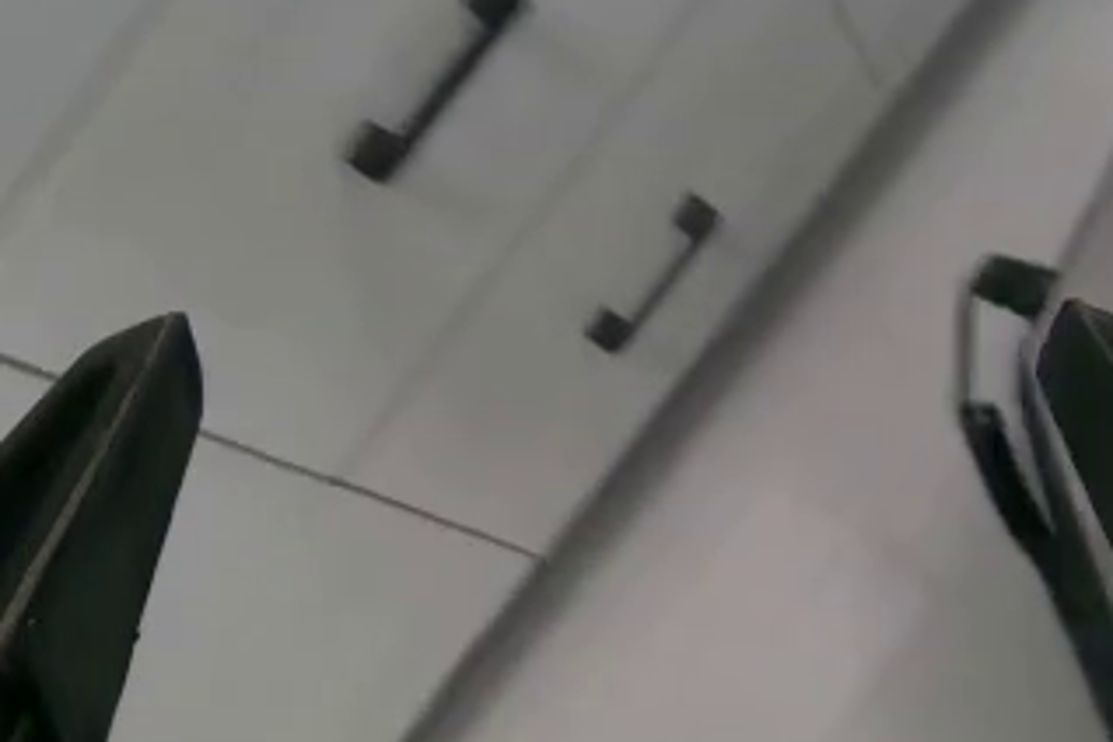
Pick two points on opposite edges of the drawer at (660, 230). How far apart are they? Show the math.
Physical span ~ 35.4 cm
Edge pixels: (446, 516), (831, 4)
Span in pixels = sqrt((831 - 446)**2 + (516 - 4)**2) = 641 px
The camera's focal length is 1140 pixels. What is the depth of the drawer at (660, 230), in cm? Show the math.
Distance = focal length * physical span / span in pixels = 1140 * 35.4 / 641 = 63.0 cm
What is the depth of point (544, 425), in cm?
65.4
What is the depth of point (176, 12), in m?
0.40
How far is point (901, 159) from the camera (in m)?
0.82
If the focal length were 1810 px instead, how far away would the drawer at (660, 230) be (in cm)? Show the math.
Distance = focal length * physical span / span in pixels = 1810 * 35.4 / 641 = 100.0 cm
